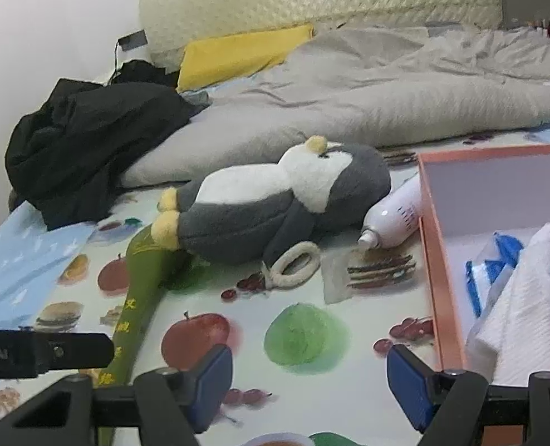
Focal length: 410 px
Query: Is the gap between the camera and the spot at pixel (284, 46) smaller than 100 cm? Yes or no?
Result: No
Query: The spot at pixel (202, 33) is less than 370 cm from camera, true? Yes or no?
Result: Yes
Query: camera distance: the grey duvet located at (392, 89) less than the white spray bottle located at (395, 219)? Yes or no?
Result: No
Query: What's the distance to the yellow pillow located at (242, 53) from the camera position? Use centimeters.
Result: 177.6 cm
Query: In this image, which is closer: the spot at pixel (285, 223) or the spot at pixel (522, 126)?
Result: The spot at pixel (285, 223)
